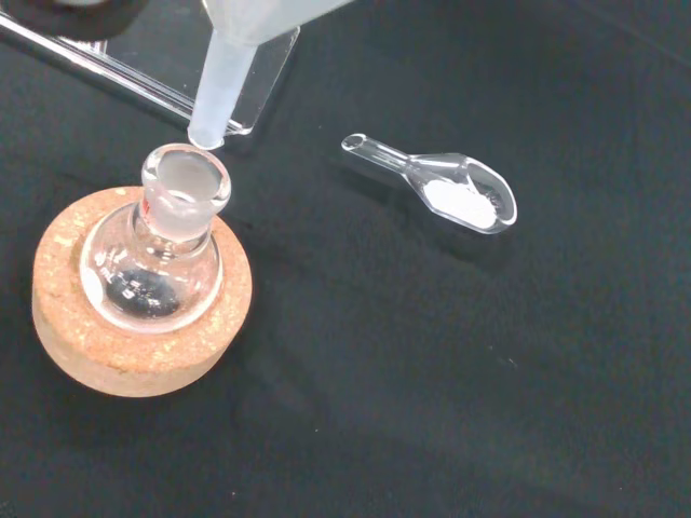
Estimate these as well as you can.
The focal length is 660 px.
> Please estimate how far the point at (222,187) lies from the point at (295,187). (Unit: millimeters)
Roughly 129 mm.
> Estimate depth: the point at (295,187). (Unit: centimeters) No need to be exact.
Roughly 34 cm from the viewpoint.
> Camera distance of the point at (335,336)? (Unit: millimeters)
The depth is 304 mm.
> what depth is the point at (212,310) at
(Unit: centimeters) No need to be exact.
About 25 cm.
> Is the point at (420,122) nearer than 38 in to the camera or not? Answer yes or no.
yes
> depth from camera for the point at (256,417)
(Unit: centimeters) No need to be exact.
Its depth is about 27 cm.
